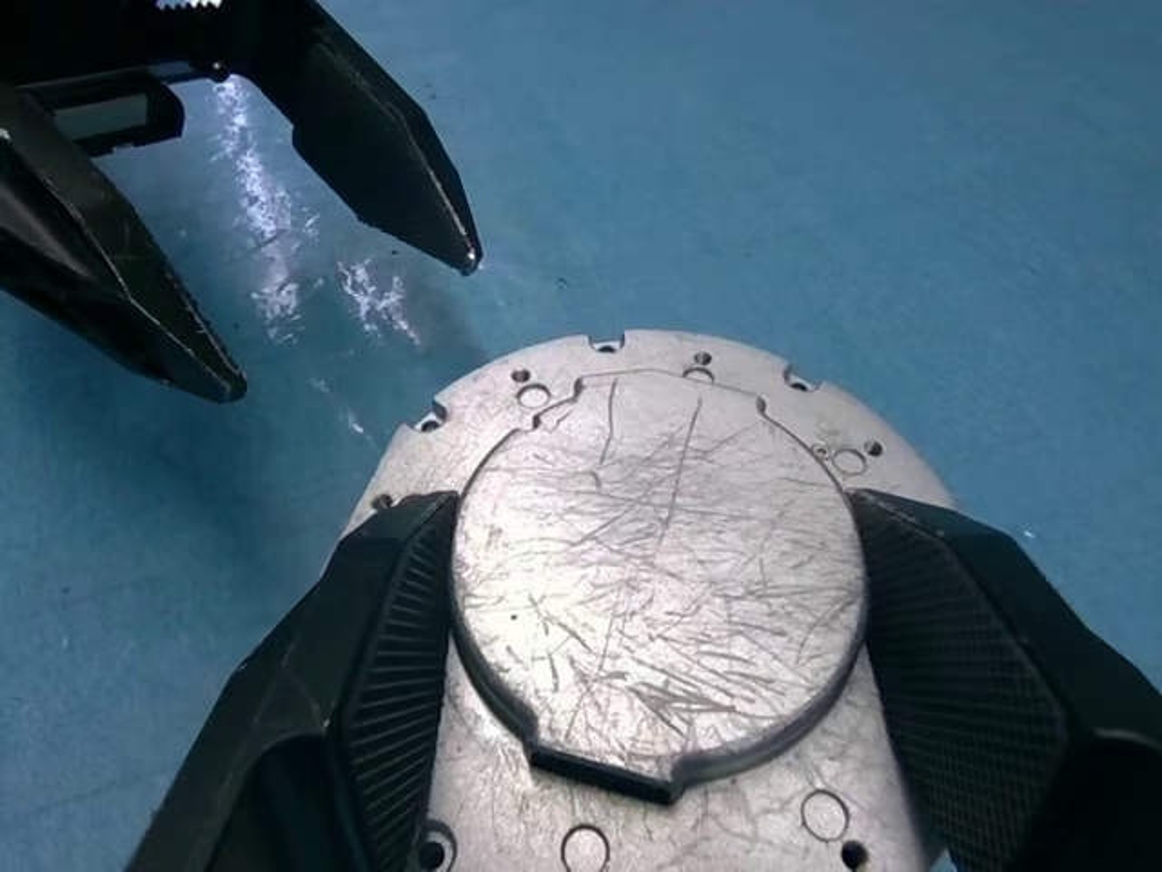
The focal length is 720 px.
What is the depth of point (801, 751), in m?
0.082
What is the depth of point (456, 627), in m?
0.090
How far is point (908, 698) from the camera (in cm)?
8.1
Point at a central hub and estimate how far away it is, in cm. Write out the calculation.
Pixel: (659, 564)
Edge pixels: (494, 707), (818, 460)
Size in pixels = √((818 - 494)² + (707 - 460)²) = 407 px
Real size ≈ 5.6 cm
Distance from the camera = focal length × real size / size in pixels = 720 × 5.6 / 407 = 9.9 cm
